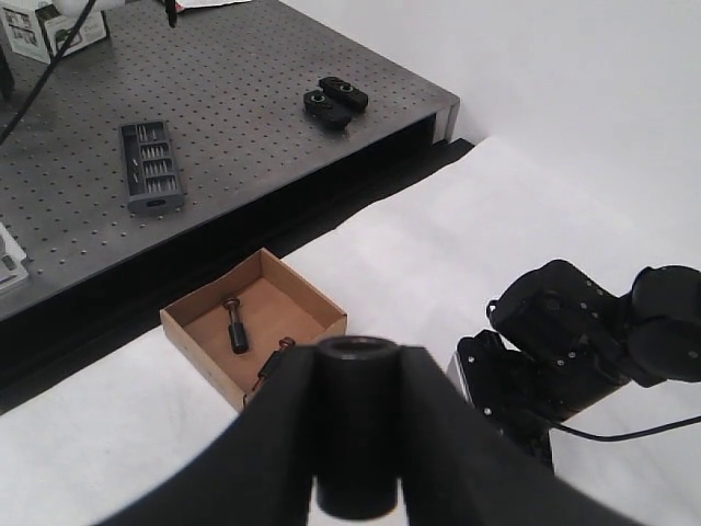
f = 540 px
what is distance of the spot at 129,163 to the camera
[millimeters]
732 mm.
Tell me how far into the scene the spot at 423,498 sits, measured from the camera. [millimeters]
88 mm.
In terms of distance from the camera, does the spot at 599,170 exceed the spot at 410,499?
Yes.
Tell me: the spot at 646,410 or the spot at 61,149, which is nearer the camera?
The spot at 646,410.
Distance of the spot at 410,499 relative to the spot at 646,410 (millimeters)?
618 mm.
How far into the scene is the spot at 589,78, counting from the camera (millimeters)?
788 mm.
